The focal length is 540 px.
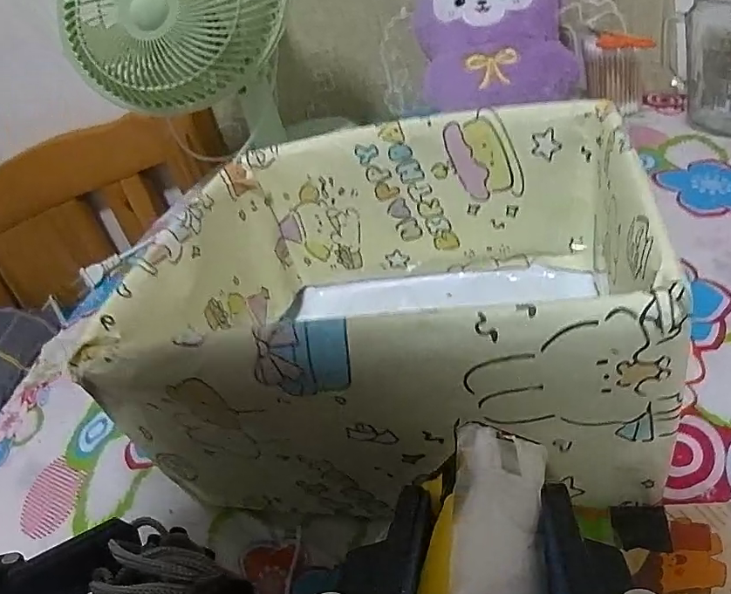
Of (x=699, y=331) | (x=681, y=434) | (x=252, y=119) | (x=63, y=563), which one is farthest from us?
(x=252, y=119)

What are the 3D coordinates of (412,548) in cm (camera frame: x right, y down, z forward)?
(0.7, 4.6, 9.1)

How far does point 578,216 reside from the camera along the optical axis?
24.7 centimetres

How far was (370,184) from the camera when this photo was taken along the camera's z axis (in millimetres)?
267

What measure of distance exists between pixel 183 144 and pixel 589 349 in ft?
2.14

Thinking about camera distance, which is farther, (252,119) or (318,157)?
(252,119)

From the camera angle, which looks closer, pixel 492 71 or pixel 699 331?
pixel 699 331

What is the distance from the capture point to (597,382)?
122 mm

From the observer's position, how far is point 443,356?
12.6 centimetres

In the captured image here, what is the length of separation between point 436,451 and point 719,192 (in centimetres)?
29.2

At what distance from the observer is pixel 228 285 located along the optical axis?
0.26 m

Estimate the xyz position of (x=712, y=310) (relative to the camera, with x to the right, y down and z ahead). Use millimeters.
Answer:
(168, 3, 223)

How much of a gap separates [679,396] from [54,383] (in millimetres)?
414

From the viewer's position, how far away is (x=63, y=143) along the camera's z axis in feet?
2.38

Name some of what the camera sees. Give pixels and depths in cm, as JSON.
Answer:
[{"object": "box", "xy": [397, 380], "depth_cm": 13.4}, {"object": "small white-and-yellow soft packet", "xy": [495, 554], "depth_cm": 9.0}, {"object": "pouch", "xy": [164, 579], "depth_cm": 13.4}]

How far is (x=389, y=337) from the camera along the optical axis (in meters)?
0.13

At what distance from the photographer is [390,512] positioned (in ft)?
0.60

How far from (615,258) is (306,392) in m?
0.12
